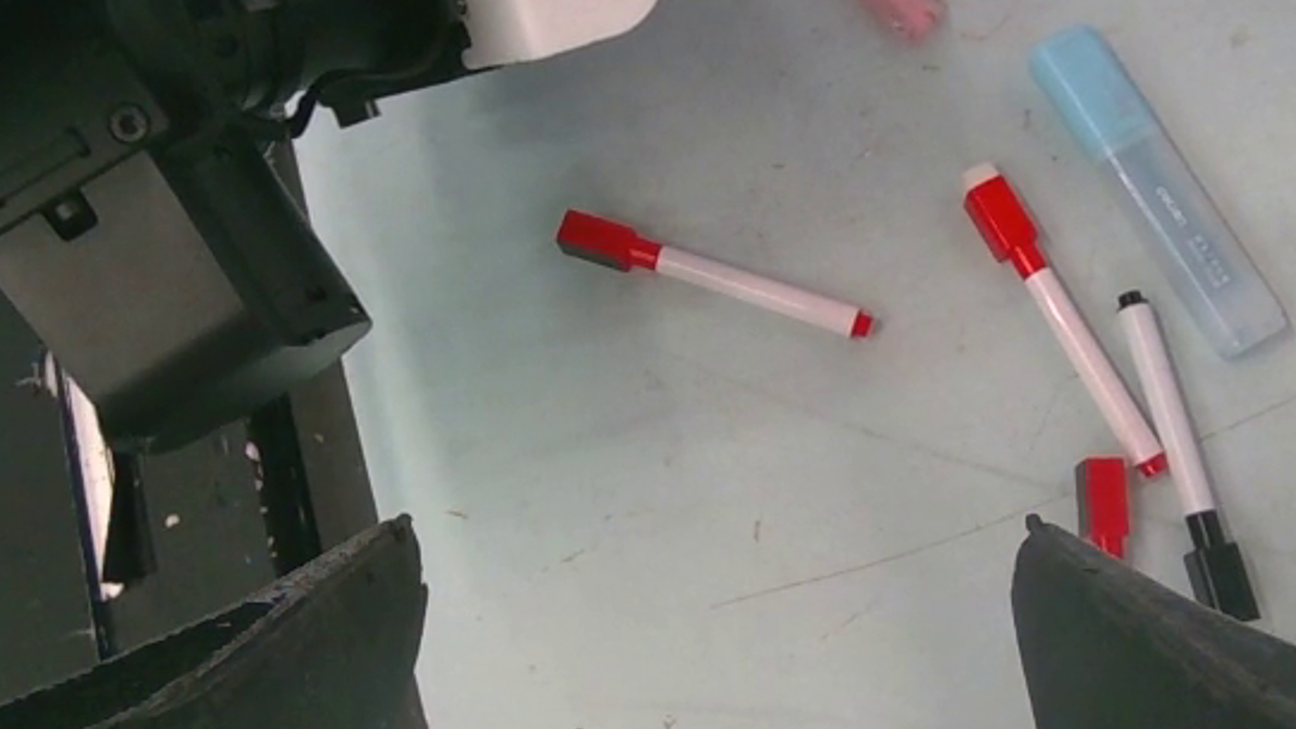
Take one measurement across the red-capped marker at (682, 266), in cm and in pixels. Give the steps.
Real size ≈ 10.6 cm
Edges: (559, 228), (874, 326)
Size in pixels = √((874 - 559)² + (326 - 228)²) = 330 px
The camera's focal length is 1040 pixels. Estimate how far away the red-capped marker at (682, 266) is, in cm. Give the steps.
Distance = focal length × real size / size in pixels = 1040 × 10.6 / 330 = 33.4 cm
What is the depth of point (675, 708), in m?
0.309
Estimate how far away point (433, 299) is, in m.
0.346
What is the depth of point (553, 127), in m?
0.357
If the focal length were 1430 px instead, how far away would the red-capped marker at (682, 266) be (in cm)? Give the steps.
Distance = focal length × real size / size in pixels = 1430 × 10.6 / 330 = 45.9 cm
